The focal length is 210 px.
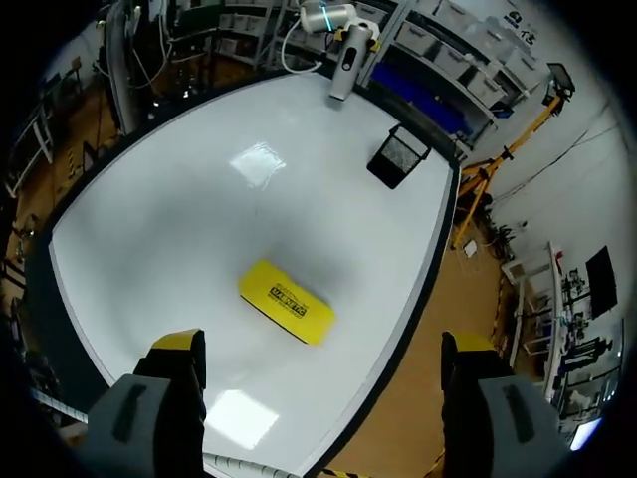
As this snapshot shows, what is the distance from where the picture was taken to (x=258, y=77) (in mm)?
445

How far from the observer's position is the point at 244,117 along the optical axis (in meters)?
0.36

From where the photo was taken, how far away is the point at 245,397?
18.2cm

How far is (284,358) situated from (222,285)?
4.51 inches

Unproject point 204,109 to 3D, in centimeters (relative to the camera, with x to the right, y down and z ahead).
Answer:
(-26.3, -29.7, 33.7)

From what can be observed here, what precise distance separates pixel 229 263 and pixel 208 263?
2.8 centimetres

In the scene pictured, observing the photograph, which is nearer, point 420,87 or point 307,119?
point 307,119

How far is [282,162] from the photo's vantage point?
1.090 feet

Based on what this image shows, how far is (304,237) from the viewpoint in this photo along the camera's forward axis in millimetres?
289

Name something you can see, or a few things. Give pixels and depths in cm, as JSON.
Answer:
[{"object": "pen holder", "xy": [397, 155], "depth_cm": 35.4}, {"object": "eraser", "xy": [286, 302], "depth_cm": 22.1}]

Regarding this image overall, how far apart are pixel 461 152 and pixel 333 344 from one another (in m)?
1.95

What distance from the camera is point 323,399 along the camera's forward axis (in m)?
0.21

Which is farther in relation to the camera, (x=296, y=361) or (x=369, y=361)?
(x=369, y=361)

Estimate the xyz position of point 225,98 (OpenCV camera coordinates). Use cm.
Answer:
(-23.3, -34.5, 36.9)

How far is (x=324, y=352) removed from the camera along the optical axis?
23.4 cm

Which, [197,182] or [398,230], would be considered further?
[398,230]

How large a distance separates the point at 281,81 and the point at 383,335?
0.66m

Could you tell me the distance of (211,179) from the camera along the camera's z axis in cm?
27.9
